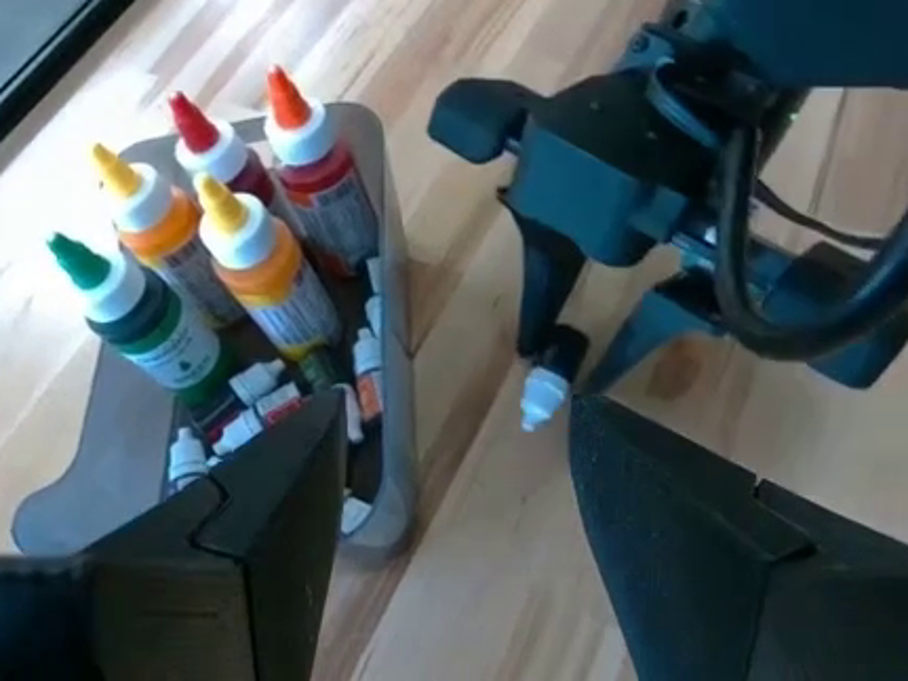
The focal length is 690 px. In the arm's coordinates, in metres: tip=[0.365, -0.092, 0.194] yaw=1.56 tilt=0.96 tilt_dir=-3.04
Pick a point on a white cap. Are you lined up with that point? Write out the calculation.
White cap: at (544, 384)
Going straight down, the gripper lands at: (510, 628)
Error right in the image ~ 0.022 m
Error up in the image ~ 0.091 m
Image right, in the arm's axes = (cos(yaw), sin(yaw)) = (cos(1.56), sin(1.56)) = (0.011, 1.000)
Image up, in the arm's axes = (-sin(yaw), cos(yaw)) = (-1.000, 0.011)
Move = error right * image right + error up * image up = 0.022 * (0.011, 1.000) + 0.091 * (-1.000, 0.011) = (-0.091, 0.023) m
Goal = tip + move = (0.365, -0.092) + (-0.091, 0.023) = (0.274, -0.069) m
Distance to move = sqrt((-0.091)**2 + 0.023**2) = 0.094 m
Lined up (within 0.02 m)? 0.094 >= 0.02, so no
